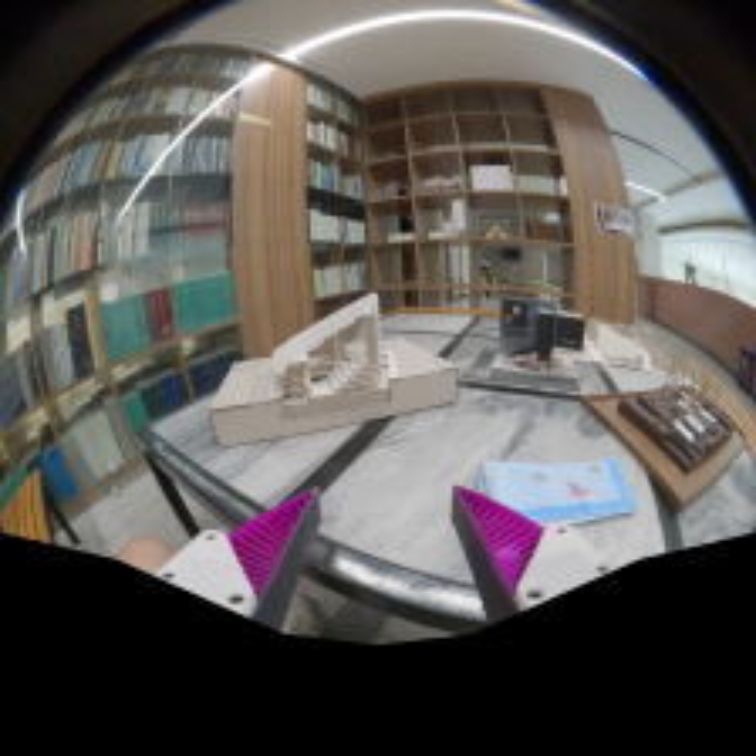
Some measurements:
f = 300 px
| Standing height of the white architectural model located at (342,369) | 218 millimetres. |
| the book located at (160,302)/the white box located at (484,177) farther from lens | The white box. |
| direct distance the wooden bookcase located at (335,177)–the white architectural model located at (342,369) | 2610 millimetres. |
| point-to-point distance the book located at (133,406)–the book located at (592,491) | 1722 millimetres. |
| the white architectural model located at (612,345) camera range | 948 millimetres. |
